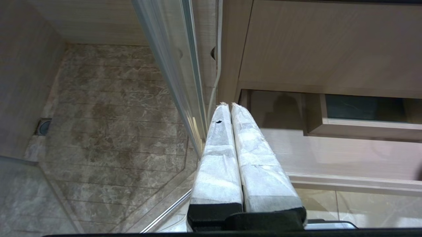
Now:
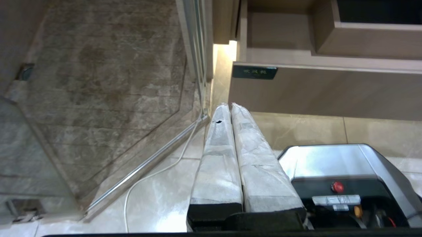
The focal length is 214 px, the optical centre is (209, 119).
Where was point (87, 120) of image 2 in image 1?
[101, 178]
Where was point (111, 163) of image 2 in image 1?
[124, 220]
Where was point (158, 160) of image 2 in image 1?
[165, 217]
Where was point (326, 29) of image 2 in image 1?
[316, 121]
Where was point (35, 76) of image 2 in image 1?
[52, 133]
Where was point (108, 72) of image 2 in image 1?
[119, 129]
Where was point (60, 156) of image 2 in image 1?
[77, 213]
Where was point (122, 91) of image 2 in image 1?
[132, 148]
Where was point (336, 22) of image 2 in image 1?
[324, 119]
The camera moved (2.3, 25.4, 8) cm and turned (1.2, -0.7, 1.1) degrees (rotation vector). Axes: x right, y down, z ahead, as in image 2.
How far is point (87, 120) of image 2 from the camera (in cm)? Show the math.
Same point in image 1: (101, 178)
Lens distortion: small
Without the rotation = (101, 178) rotated by (-1.2, 0.7, -1.1) degrees = (105, 185)
Shift in y = 185 − 120 = 65 px
Pixels from centre = 185 − 119 = 66 px
Depth = (focal length × move down − pixels from centre × move ahead) ÷ shift = (214 × 25.4 − 66 × 8) ÷ 65 = (5435.6 − 528) ÷ 65 = 4907.6 ÷ 65 = 75.5 cm
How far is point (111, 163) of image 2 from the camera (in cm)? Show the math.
Same point in image 1: (124, 220)
Lens distortion: small
Without the rotation = (124, 220) rotated by (-1.2, 0.7, -1.1) degrees = (128, 227)
Shift in y = 227 − 163 = 64 px
Pixels from centre = 227 − 119 = 108 px
Depth = (focal length × move down − pixels from centre × move ahead) ÷ shift = (214 × 25.4 − 108 × 8) ÷ 64 = (5435.6 − 864) ÷ 64 = 4571.6 ÷ 64 = 71.4 cm
